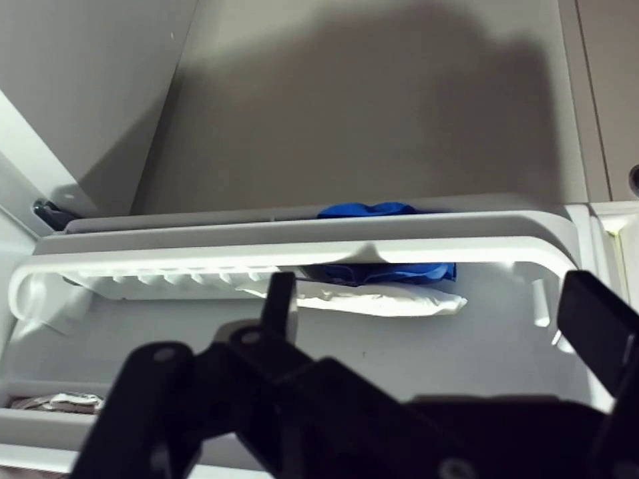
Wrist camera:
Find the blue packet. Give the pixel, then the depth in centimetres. (x=403, y=271), 39.0 centimetres
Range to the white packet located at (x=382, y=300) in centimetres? That's 37.2 centimetres.
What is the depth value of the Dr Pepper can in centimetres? I don't see any Dr Pepper can in this image.
